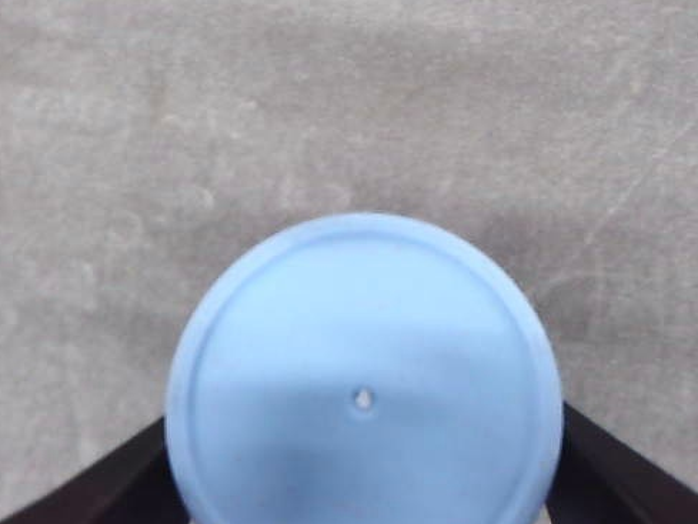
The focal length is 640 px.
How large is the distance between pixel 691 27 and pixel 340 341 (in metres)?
0.197

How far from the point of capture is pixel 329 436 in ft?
0.285

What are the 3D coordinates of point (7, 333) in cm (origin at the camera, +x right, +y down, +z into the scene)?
(-10.6, 2.2, 20.5)

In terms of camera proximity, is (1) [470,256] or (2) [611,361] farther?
(2) [611,361]

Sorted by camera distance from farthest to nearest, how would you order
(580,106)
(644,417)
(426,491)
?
(580,106)
(644,417)
(426,491)

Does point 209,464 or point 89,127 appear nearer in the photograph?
point 209,464

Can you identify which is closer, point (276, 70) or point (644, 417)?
point (644, 417)

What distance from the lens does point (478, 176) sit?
0.210 meters

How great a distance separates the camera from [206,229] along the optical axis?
0.689ft

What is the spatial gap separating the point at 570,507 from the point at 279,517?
48 millimetres

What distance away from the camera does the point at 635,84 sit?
214mm

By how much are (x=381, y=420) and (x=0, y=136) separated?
192mm

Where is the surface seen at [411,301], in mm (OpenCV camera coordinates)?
(9, 6, 89)

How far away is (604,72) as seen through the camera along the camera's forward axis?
0.709 ft

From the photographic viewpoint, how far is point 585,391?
192 millimetres

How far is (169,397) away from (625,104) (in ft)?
0.602

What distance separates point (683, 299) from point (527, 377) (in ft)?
0.443

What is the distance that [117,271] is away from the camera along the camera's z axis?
208 millimetres

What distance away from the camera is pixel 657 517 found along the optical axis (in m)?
0.081

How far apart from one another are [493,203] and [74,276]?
136mm

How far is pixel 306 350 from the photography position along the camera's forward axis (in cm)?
8.9

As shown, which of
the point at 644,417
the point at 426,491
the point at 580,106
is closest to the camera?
the point at 426,491

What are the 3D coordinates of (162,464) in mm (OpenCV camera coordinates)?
(-28, 31, 100)
